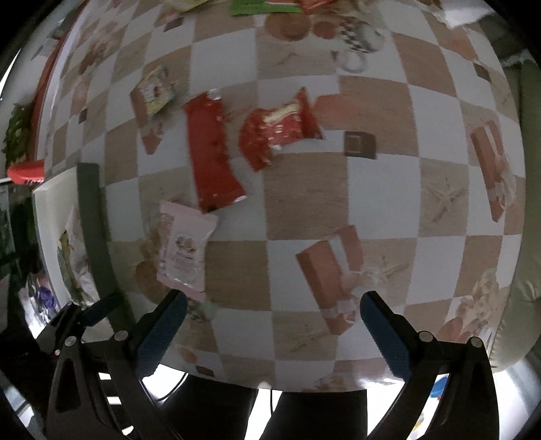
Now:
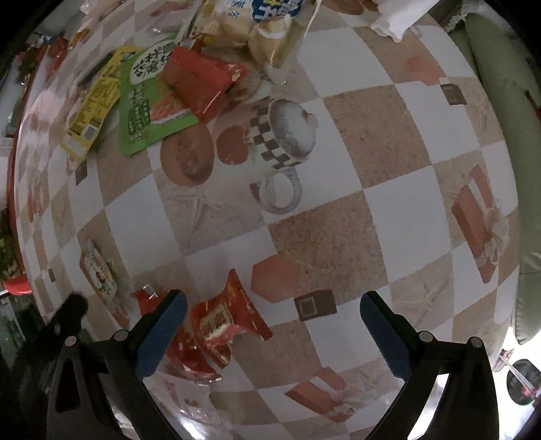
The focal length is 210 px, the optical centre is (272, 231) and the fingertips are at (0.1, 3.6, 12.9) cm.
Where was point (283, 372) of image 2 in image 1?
[305, 219]
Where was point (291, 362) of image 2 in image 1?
[319, 205]
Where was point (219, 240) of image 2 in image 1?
[296, 74]
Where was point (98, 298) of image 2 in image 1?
[134, 123]
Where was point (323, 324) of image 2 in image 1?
[362, 166]
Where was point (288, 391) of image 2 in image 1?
[302, 251]
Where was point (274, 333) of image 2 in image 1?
[315, 161]
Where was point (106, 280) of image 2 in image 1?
[163, 93]
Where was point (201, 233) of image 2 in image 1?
[283, 67]
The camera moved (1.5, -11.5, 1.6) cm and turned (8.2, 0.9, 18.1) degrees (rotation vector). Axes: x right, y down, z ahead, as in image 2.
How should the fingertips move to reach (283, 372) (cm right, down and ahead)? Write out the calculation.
In image 1: (305, 219)
Lens distortion: too large to triangulate
Depth by eye ≈ 14.9 cm
Right of the camera ≈ 0.9 cm
Down from the camera ≈ 12.0 cm
From the fingertips = (right, down, depth) - fingertips = (0.9, 12.0, 14.9) - (0.1, 3.6, 12.9) = (0.8, 8.4, 2.0) cm
Would closing now pinch that exact spot? no
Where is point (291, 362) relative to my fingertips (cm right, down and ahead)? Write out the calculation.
In image 1: (319, 205)
Lens distortion: too large to triangulate
Depth by eye ≈ 14.7 cm
Right of the camera ≈ 1.6 cm
Down from the camera ≈ 10.7 cm
From the fingertips = (right, down, depth) - fingertips = (1.6, 10.7, 14.7) - (0.1, 3.6, 12.9) = (1.5, 7.1, 1.8) cm
Would closing now pinch that exact spot? no
